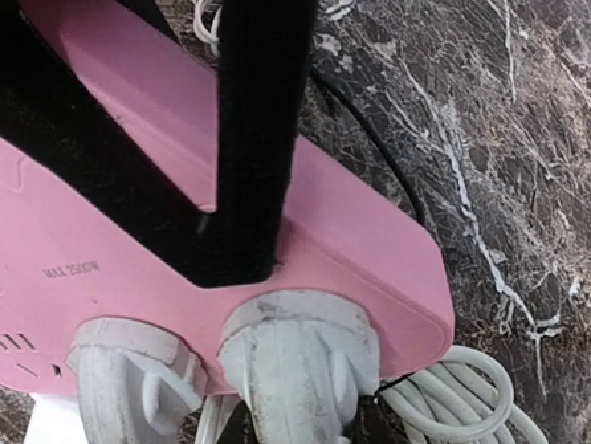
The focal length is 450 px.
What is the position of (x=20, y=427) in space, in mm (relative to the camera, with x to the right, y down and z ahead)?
(-126, 96, 169)

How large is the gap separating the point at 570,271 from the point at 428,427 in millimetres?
168

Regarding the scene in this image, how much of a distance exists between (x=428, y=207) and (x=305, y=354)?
0.585ft

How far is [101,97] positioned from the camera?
63mm

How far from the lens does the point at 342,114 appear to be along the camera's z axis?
23.3cm

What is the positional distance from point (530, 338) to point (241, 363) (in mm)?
232

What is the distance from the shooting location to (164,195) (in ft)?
0.222

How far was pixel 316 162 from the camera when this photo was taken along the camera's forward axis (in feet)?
0.298

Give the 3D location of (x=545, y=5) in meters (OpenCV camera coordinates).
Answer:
(0.202, -0.171, 0.298)

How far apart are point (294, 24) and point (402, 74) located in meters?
0.222

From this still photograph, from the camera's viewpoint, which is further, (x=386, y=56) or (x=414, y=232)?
(x=386, y=56)

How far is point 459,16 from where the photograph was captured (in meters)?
0.267

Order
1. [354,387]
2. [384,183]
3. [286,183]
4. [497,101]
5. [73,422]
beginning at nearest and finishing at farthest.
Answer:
[286,183] < [354,387] < [73,422] < [384,183] < [497,101]

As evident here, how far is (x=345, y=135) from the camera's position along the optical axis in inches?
9.11

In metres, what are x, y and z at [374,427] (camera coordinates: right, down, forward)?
(0.015, 0.040, 0.081)

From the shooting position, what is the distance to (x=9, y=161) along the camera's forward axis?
0.071 metres

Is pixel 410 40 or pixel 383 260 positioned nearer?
pixel 383 260

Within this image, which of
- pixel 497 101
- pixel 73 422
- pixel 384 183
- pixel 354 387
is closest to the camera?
pixel 354 387

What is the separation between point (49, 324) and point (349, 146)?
0.562 feet

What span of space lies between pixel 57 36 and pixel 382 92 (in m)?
0.206

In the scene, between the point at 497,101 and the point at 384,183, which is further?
the point at 497,101

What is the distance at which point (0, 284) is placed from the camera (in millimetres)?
92

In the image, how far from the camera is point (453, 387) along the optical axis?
0.582 ft
